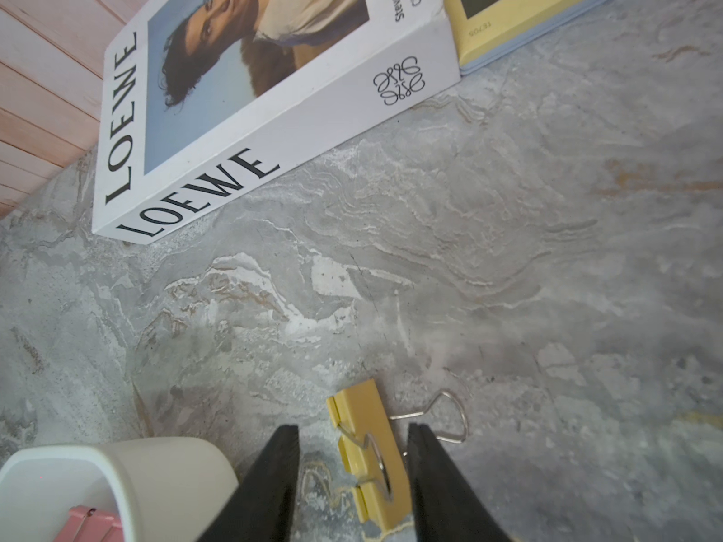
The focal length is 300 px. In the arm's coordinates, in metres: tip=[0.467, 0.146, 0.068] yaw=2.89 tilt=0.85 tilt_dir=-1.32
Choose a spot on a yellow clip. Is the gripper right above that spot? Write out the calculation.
Yellow clip: pixel (378, 469)
Going straight down, the gripper lands at: (410, 412)
Offset right in the image: about -0.010 m
Offset up in the image: about -0.019 m
Image right, in the arm's axes = (cos(yaw), sin(yaw)) = (cos(2.89), sin(2.89)) = (-0.969, 0.249)
Image up, in the arm's axes = (-sin(yaw), cos(yaw)) = (-0.249, -0.969)
Move = offset right * image right + offset up * image up = -0.010 * (-0.969, 0.249) + (-0.019) * (-0.249, -0.969) = (0.014, 0.016) m
New position = tip + move = (0.467, 0.146) + (0.014, 0.016) = (0.481, 0.162) m
Distance to move = sqrt(0.014^2 + 0.016^2) = 0.021 m
Lined up (within 0.02 m)? 0.021 >= 0.02, so no
